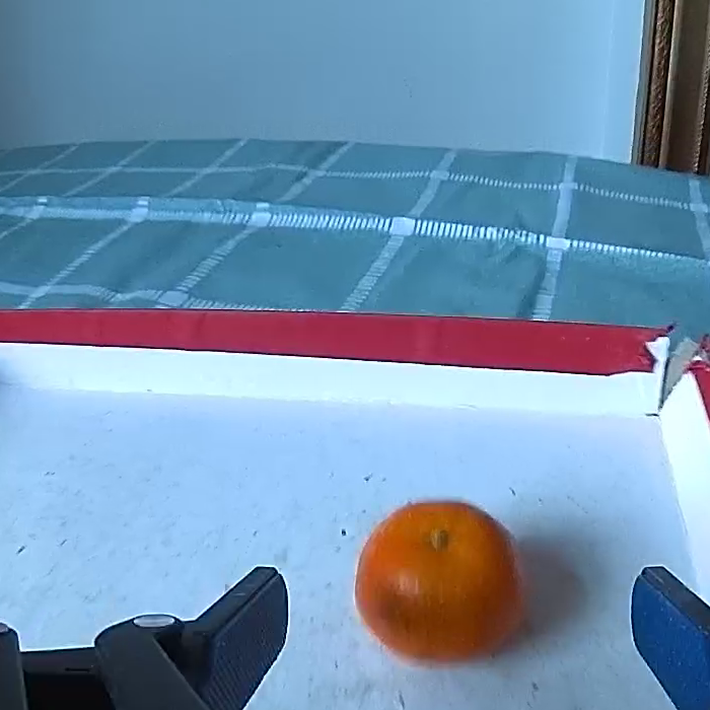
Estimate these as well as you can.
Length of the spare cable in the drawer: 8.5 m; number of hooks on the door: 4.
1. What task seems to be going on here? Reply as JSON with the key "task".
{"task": "picking up the orange fruit with the gripper"}
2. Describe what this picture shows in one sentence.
An orange citrus fruit sits on a white surface with a red-topped rim, between the jaws of a gripper, with a teal checked cloth and a pale wall behind.
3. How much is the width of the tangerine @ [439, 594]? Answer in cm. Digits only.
4.1
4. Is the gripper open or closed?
The gripper is open, with its jaws spread apart.
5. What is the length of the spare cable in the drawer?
The spare cable in the drawer is 8.5 m long.
